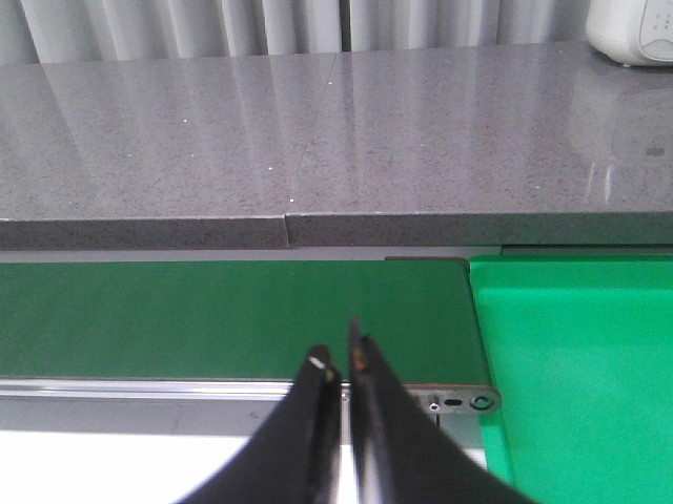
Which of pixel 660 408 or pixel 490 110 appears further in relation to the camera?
pixel 490 110

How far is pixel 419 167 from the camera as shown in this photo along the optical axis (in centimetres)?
60.3

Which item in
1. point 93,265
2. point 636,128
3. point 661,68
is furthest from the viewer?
point 661,68

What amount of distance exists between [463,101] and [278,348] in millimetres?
521

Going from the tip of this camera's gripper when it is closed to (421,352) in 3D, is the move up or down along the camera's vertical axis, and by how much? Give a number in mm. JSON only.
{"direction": "down", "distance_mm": 55}

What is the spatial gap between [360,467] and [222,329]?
33.8 centimetres

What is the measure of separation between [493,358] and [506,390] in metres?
0.036

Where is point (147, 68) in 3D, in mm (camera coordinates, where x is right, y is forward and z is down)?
(-364, 1023, -336)

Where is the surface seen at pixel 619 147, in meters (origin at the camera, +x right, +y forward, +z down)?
(0.336, 0.612, -0.108)

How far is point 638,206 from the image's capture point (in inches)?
19.77

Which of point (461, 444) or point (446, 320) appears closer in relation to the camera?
point (461, 444)

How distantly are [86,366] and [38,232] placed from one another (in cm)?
22.8

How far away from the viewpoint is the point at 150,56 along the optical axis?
112.2 cm

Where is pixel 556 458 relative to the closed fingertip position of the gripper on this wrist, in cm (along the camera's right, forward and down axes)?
(16.5, 27.7, 13.3)

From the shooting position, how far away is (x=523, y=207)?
514mm

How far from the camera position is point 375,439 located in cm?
8.6

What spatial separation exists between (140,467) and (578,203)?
461 mm

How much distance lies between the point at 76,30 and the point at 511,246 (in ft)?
3.352

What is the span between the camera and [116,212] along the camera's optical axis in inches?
21.99

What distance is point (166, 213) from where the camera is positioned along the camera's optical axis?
549mm

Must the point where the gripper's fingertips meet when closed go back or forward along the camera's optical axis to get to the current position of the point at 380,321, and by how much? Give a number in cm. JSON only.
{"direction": "forward", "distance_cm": 31.3}

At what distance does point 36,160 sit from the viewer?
27.06 inches

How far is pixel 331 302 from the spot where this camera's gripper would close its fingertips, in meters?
0.336

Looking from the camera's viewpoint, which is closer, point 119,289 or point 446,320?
point 446,320

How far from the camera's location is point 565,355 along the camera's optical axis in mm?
476

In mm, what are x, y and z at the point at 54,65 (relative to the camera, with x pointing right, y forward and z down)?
(-575, 1078, -360)

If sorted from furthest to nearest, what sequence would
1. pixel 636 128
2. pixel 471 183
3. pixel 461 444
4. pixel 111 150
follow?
pixel 111 150, pixel 636 128, pixel 471 183, pixel 461 444
